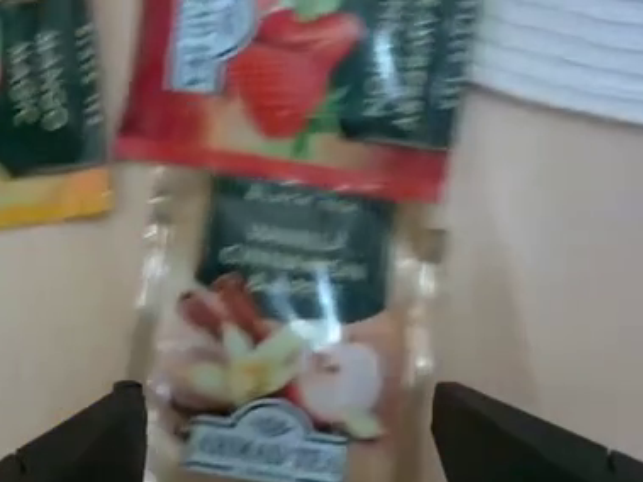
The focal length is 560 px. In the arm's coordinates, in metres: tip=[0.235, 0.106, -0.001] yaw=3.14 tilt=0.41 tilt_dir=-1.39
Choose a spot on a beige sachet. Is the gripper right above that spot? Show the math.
Beige sachet: pixel (280, 382)
Going straight down, the gripper lands at: (292, 399)
Offset right in the image ≈ -0.002 m
Offset up in the image ≈ 0.003 m
Image right, in the arm's axes = (cos(yaw), sin(yaw)) = (cos(3.14), sin(3.14)) = (-1.000, 0.002)
Image up, in the arm's axes = (-sin(yaw), cos(yaw)) = (-0.002, -1.000)
Move = offset right × image right + offset up × image up = -0.002 × (-1.000, 0.002) + 0.003 × (-0.002, -1.000) = (0.002, -0.003) m
New position = tip + move = (0.235, 0.106) + (0.002, -0.003) = (0.237, 0.103) m
Length of the move = √(0.002² + (-0.003)²) = 0.004 m
Lined up (within 0.02 m)? 0.004 < 0.02, so yes
